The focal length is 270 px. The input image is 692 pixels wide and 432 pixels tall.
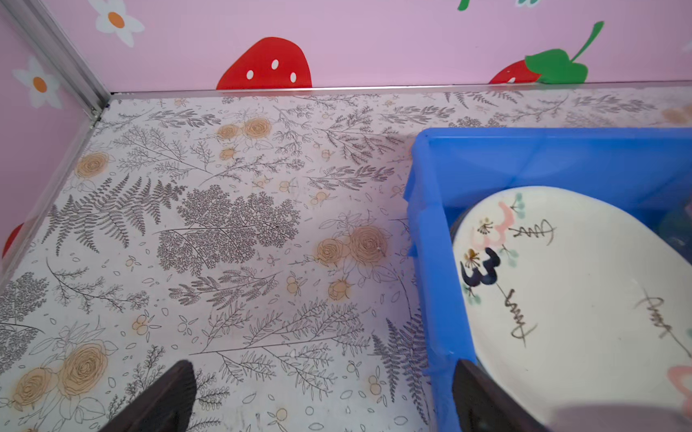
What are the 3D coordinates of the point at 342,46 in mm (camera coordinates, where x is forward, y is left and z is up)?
(404, 8, 232)

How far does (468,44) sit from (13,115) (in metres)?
0.614

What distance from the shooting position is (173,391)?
7.6 centimetres

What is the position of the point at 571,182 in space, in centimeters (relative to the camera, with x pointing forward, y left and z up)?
(28.6, -21.9, 3.1)

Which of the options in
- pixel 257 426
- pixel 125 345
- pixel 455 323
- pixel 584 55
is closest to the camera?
pixel 455 323

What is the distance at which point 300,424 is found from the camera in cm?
21.3

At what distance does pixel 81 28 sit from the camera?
35.4cm

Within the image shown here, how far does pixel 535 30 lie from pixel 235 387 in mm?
552

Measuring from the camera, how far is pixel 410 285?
0.274 m

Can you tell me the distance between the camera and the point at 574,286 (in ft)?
0.812

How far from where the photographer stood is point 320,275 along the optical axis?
0.900 ft

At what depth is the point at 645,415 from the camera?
200 mm

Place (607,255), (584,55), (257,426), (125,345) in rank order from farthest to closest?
(584,55) > (607,255) > (125,345) > (257,426)

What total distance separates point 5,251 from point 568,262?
600 millimetres

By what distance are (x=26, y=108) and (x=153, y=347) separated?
35.7 centimetres

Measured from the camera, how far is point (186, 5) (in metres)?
0.348

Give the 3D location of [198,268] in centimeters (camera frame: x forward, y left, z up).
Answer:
(27.3, 15.4, -5.1)

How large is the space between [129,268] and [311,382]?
0.710ft

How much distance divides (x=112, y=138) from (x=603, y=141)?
21.80 inches

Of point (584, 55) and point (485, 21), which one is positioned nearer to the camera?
point (485, 21)

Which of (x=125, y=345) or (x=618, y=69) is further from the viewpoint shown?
(x=618, y=69)

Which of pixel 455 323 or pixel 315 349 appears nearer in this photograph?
pixel 455 323

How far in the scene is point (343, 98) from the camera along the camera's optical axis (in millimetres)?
412
